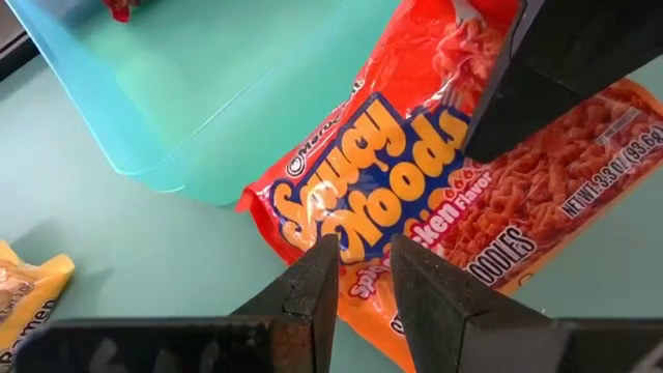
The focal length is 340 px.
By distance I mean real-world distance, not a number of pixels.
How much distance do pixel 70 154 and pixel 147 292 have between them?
0.129 meters

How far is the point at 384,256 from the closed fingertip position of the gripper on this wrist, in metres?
0.020

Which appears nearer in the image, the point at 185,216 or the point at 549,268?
the point at 549,268

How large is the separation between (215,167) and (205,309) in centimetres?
7.6

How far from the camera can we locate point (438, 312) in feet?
0.227

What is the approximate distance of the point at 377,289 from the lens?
0.421ft

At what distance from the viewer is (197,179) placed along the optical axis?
151 millimetres

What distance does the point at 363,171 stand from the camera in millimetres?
126

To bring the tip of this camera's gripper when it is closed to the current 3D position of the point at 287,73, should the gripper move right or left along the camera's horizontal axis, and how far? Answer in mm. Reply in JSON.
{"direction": "left", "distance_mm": 30}

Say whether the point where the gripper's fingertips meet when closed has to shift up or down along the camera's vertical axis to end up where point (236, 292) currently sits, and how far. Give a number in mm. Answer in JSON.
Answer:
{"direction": "down", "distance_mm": 34}

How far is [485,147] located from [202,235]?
0.154 m

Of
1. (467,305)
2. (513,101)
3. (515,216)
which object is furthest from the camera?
(515,216)

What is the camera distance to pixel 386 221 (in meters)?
0.124

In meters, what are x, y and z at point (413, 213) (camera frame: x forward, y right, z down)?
(0.122, 0.029, 0.009)

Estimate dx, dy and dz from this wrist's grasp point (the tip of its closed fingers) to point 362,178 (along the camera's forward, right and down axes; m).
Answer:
(0.017, 0.000, -0.023)

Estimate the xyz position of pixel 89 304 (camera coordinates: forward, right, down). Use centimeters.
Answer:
(19.0, -14.0, 6.5)

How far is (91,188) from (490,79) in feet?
0.801

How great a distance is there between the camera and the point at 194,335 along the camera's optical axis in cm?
3.6

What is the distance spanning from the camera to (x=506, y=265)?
0.113 m

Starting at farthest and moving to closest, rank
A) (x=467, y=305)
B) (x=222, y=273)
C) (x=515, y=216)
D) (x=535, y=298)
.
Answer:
(x=222, y=273), (x=535, y=298), (x=515, y=216), (x=467, y=305)

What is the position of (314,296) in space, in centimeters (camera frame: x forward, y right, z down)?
(6.6, -0.4, 2.1)

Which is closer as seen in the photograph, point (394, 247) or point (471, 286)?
point (471, 286)

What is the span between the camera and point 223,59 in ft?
0.787

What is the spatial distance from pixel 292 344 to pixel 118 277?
0.191 m

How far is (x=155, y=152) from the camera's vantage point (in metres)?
0.219
